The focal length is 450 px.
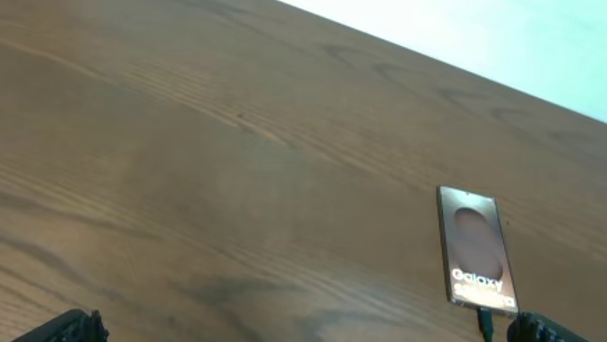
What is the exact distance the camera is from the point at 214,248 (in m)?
0.434

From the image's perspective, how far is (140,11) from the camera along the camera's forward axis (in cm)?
67.3

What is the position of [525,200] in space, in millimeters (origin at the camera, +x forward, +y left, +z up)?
(606, -301, -40)

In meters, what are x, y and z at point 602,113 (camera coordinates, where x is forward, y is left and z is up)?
(0.812, -0.544, 0.105)

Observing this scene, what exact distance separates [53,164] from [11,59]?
0.180 m

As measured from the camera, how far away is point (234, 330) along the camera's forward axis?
0.385 metres

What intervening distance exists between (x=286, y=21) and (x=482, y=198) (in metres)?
0.428

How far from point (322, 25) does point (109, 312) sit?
588mm

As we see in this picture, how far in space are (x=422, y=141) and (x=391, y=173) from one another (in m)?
0.097

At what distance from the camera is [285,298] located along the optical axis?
0.418 metres

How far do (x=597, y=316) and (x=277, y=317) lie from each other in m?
0.370

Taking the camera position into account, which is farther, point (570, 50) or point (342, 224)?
point (570, 50)

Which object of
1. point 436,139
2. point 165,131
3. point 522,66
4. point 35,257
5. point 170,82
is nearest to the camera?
point 35,257

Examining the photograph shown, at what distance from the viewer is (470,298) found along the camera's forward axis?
46.6 cm

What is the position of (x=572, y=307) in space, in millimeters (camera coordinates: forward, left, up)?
(499, -303, -154)

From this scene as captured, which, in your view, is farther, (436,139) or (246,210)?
(436,139)

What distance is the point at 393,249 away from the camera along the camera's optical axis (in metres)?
0.491

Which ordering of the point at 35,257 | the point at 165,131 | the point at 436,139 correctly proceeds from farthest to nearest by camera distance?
the point at 436,139 → the point at 165,131 → the point at 35,257

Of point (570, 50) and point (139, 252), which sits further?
point (570, 50)

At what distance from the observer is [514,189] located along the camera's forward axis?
24.26 inches

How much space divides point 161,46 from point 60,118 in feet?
0.626

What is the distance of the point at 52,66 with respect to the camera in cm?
54.4

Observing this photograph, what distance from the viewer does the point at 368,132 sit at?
0.616 meters
